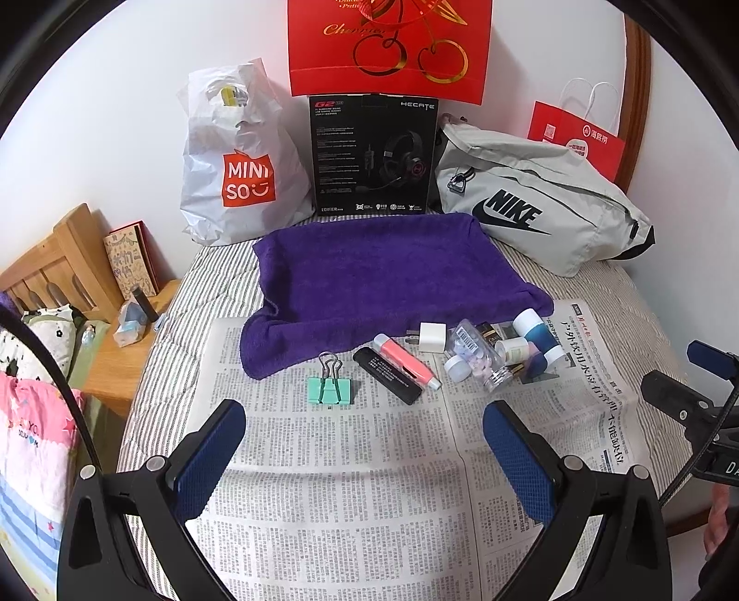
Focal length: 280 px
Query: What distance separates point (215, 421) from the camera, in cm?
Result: 8.4cm.
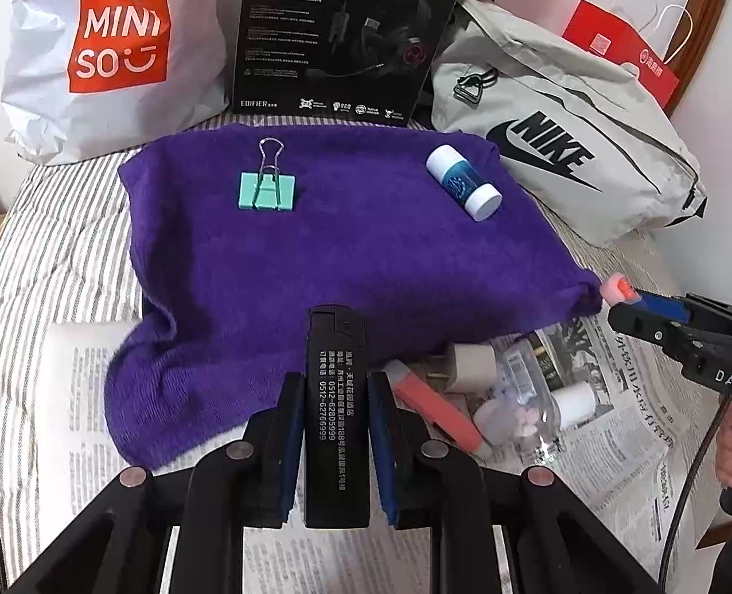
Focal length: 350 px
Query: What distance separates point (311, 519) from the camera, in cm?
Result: 9.5cm.
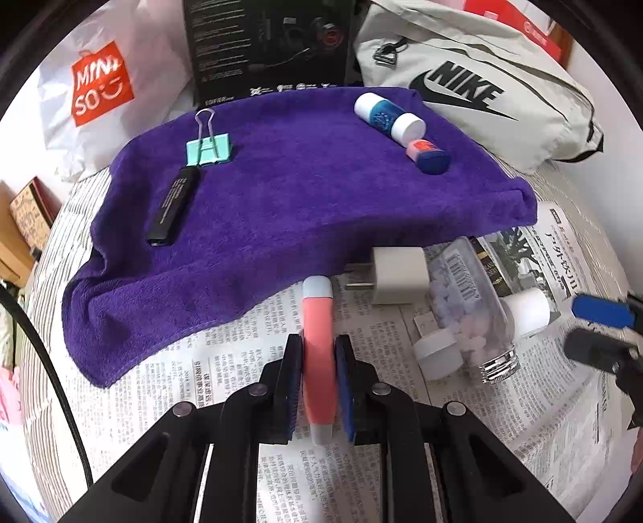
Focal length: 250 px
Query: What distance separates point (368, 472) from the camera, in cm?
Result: 9.3cm.
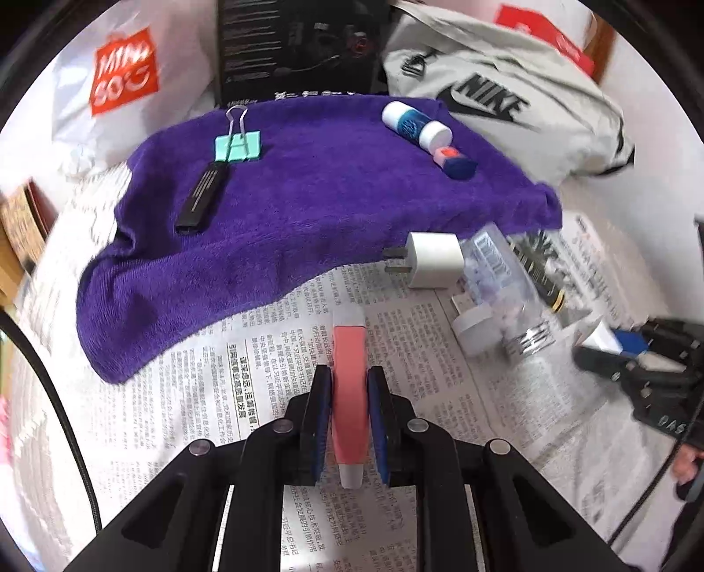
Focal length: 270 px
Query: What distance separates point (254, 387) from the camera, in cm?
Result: 12.1cm.
